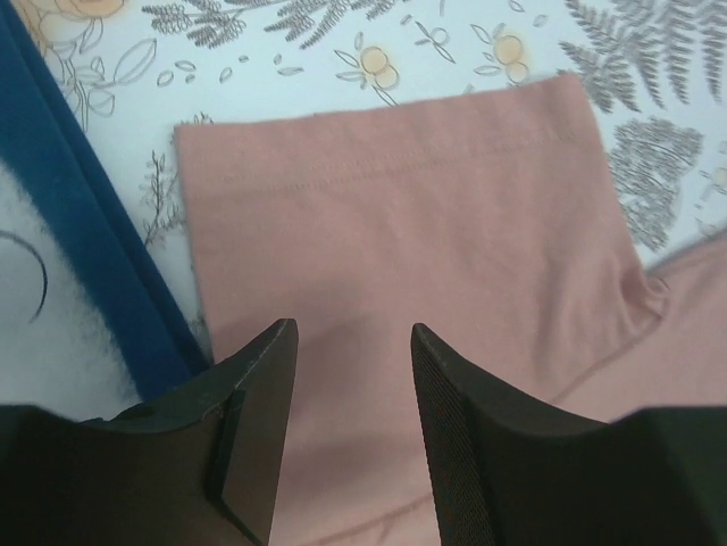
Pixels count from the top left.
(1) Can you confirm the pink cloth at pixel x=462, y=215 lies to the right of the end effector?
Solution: yes
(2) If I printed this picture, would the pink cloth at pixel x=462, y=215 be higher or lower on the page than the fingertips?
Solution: higher
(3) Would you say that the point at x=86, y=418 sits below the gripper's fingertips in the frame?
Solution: yes
